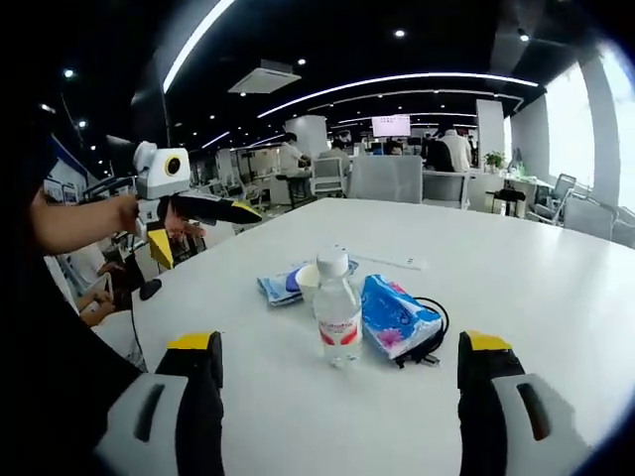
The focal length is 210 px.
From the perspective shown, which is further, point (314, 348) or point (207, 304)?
point (207, 304)

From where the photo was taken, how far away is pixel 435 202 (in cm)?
158.3

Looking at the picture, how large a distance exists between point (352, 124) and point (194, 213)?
251.45 inches

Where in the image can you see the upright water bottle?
(337, 308)

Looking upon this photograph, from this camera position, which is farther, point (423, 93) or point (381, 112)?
point (381, 112)

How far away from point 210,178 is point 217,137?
4.123 ft

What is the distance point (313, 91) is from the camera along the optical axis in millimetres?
3865

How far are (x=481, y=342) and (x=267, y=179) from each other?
5.301 meters

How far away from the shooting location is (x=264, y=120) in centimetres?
525.2

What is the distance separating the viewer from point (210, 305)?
425mm

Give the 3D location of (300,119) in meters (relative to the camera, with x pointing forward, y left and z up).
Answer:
(5.086, 0.949, 3.428)

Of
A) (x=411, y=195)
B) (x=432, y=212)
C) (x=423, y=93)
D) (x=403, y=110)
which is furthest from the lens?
(x=403, y=110)

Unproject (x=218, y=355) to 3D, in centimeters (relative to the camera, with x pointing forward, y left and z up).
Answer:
(8.1, 5.7, -5.7)

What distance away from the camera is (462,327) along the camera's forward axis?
0.301 m

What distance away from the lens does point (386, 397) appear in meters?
0.218

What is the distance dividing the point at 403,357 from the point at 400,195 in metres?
1.114

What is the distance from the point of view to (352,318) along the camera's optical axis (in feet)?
0.739

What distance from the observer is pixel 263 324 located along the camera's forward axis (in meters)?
0.372

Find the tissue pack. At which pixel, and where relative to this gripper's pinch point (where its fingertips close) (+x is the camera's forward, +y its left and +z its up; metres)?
(397, 317), offset (0.158, -0.083, -0.058)
